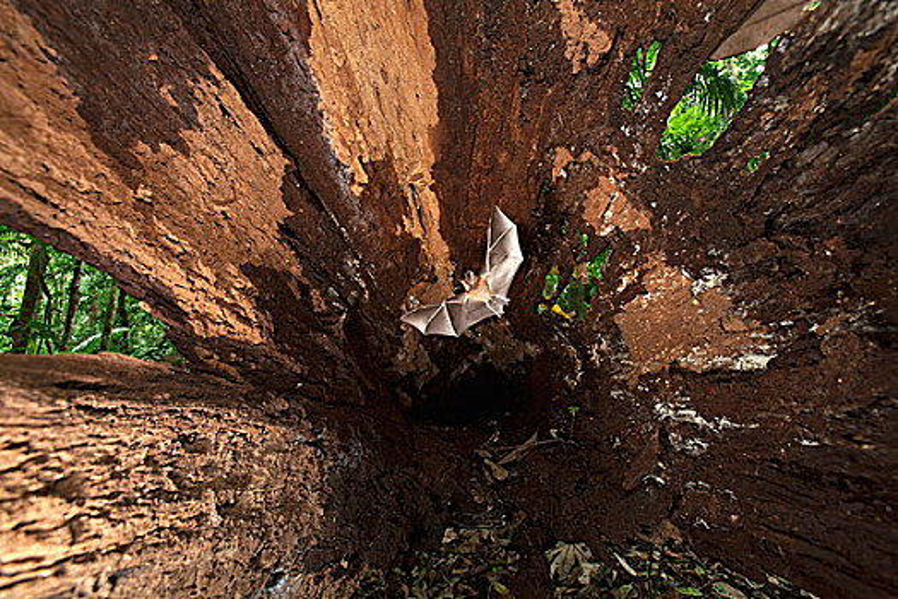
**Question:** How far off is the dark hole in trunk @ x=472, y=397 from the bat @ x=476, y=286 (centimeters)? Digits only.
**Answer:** 41.4

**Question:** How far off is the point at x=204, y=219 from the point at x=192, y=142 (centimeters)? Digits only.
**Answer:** 11.1

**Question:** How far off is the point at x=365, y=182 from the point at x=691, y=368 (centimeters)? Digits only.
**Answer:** 64.9

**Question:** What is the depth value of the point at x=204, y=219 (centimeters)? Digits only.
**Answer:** 73.4

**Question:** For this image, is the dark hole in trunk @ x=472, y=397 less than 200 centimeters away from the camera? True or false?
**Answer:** true

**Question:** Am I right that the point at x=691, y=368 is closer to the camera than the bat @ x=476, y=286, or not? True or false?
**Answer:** true

